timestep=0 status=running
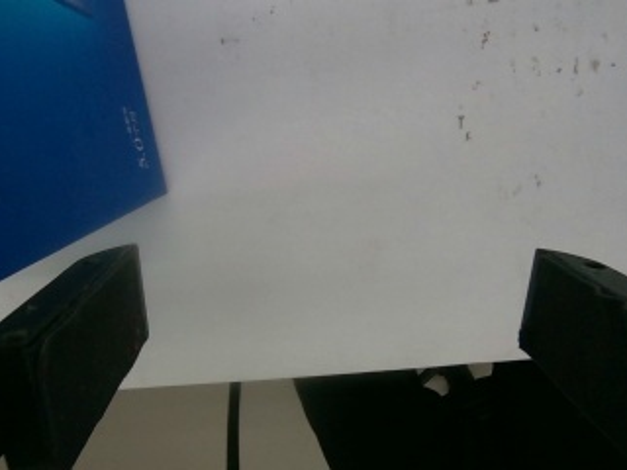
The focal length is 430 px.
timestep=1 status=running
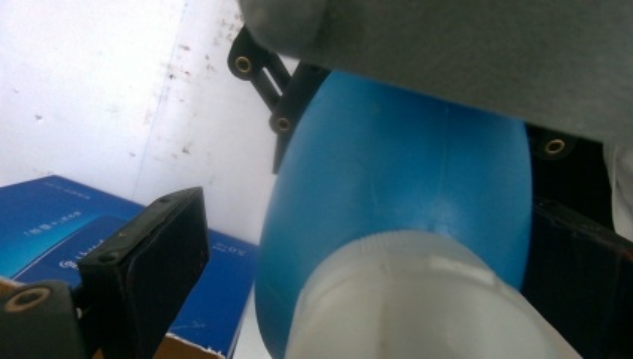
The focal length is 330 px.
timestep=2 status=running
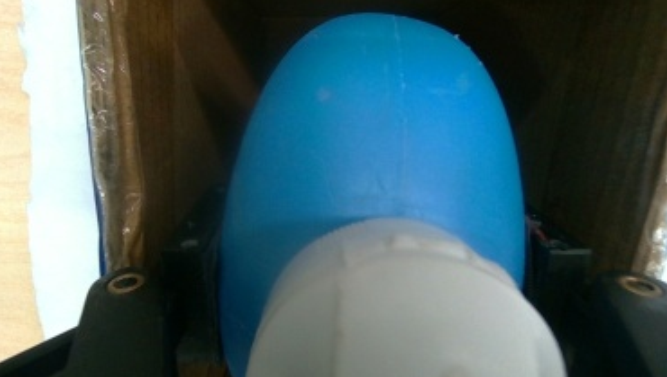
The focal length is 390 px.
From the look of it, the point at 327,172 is 3 inches from the camera.
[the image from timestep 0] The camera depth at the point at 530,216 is 11 inches.
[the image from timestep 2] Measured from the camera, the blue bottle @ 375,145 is 3 inches away.
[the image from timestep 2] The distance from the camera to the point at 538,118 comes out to 4 inches.
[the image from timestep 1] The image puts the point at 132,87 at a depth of 13 inches.
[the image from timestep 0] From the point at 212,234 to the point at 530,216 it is 8 inches.
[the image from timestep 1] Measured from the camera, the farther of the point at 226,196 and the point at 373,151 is the point at 226,196.
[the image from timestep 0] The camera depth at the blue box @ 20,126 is 5 inches.
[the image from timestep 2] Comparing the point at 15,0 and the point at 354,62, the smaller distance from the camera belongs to the point at 354,62.
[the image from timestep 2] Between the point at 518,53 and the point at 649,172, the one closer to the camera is the point at 649,172.
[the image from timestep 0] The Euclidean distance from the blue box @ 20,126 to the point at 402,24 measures 8 inches.
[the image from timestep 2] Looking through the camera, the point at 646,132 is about 3 inches away.
